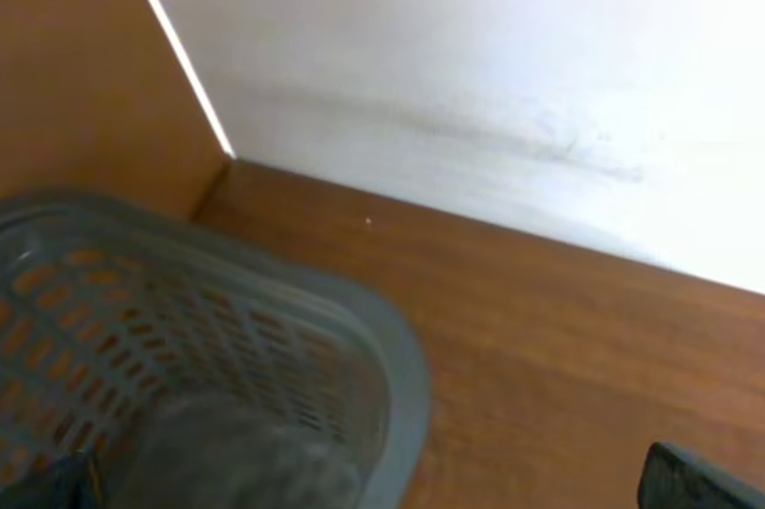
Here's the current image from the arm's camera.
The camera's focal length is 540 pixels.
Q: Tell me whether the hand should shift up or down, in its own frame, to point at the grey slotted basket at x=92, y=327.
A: down
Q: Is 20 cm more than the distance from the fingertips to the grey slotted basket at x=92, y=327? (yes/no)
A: no
